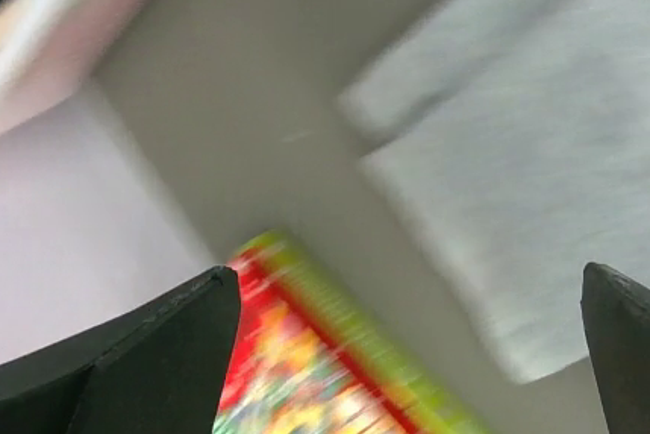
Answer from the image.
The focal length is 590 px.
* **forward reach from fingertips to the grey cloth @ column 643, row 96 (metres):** 0.104
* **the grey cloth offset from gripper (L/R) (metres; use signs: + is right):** 0.094
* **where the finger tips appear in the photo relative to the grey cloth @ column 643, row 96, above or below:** below
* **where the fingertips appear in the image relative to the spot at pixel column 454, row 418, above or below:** above
